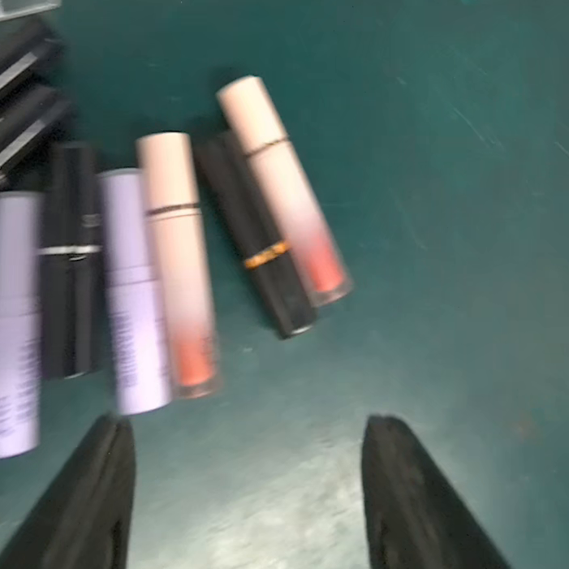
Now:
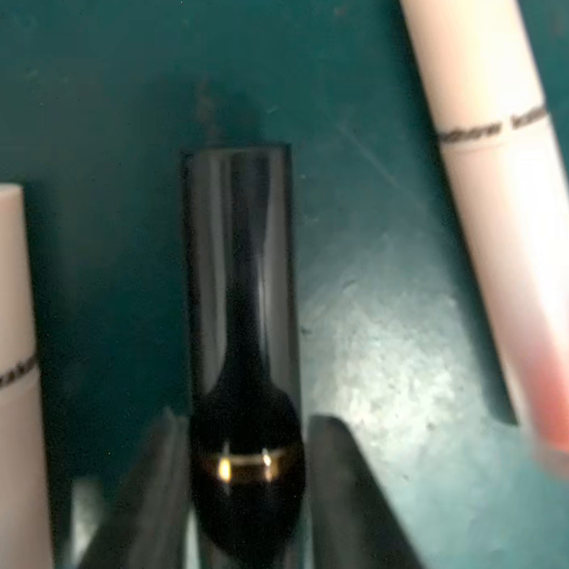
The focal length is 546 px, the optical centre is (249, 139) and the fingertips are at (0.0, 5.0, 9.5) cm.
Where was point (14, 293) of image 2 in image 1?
[189, 173]
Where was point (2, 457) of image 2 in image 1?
[192, 239]
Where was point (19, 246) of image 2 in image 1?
[189, 155]
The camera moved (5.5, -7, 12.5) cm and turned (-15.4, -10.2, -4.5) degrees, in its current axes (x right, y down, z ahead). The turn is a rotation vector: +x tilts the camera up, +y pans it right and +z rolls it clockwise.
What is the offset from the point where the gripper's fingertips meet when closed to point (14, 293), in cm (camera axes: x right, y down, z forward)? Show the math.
Match in image 1: (189, 173)
Lens distortion: small
Without the rotation = (189, 173) rotated by (15.4, 10.2, 4.5) degrees = (290, 23)
Disparity in x = 290 − 14 = 276 px
Pixels from centre = 290 − 249 = 41 px
Depth = (focal length × move right − pixels from centre × move ahead) / disparity = (546 × 5.5 − 41 × 12.5) / 276 = (3003 − 512.5) / 276 = 2490.5 / 276 = 9.0 cm
Right of the camera = (x − centre x) × depth / focal length = (14 − 249) × 9.0 / 546 = -3.9 cm
Down from the camera = (y − centre y) × depth / focal length = (293 − 139) × 9.0 / 546 = 2.5 cm
Offset = (right, down, depth) − fingertips = (-3.9, 2.5, 9.0) − (0.0, 5.0, 9.5) = (-3.9, -2.5, -0.5) cm
Is that point where the fingertips would close? no
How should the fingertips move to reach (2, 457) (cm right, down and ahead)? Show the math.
Match in image 1: (192, 239)
Lens distortion: small
Without the rotation = (192, 239) rotated by (15.4, 10.2, 4.5) degrees = (288, 90)
Disparity in y = 90 − 457 = -367 px
Pixels from centre = 90 − 139 = -49 px
Depth = (focal length × move down − pixels from centre × move ahead) / disparity = (546 × (-7) − (-49) × 12.5) / (-367) = (-3822 − (-612.5)) / (-367) = -3209.5 / (-367) = 8.7 cm
Right of the camera ≈ -4.0 cm
Down from the camera ≈ 4.8 cm
Offset = (right, down, depth) − fingertips = (-4.0, 4.8, 8.7) − (0.0, 5.0, 9.5) = (-4.0, -0.2, -0.8) cm
Is that point where the fingertips would close? maybe
